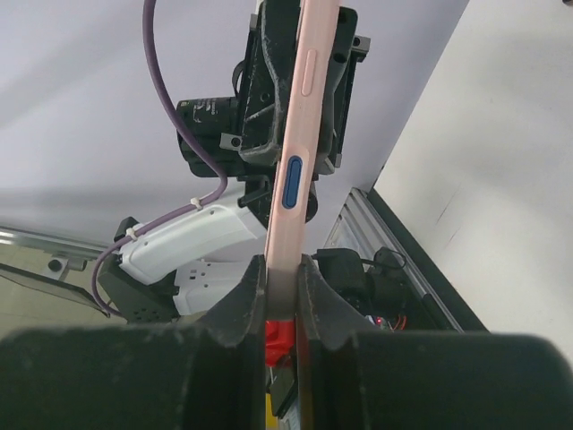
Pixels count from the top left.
How distant is the pink-cased phone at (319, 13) from the gripper fingertips?
Answer: roughly 96 mm
